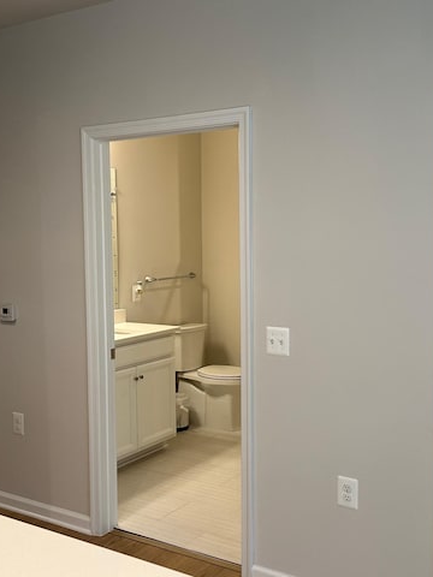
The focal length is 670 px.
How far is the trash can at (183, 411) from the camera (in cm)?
502.7
